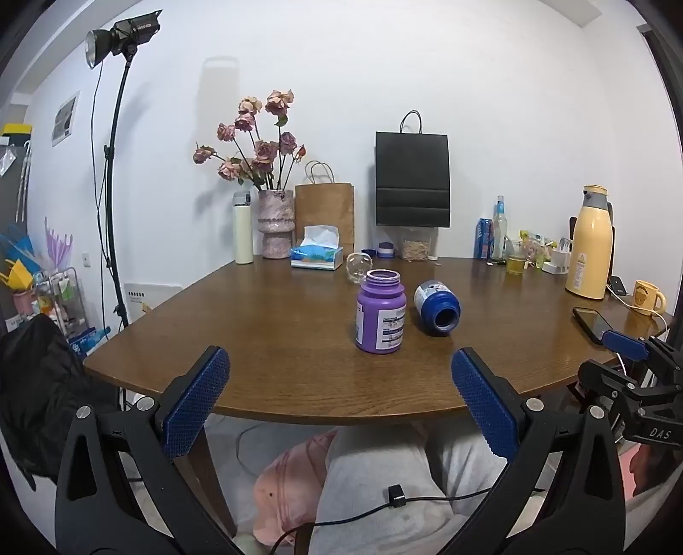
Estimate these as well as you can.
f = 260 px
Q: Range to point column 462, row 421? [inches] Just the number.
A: 12.8
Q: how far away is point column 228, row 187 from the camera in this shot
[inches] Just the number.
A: 36.7
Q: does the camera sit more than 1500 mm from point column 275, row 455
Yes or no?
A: No
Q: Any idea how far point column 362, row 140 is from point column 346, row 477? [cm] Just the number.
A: 97.0
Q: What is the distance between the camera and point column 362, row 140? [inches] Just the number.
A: 34.7
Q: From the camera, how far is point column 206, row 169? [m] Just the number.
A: 0.913
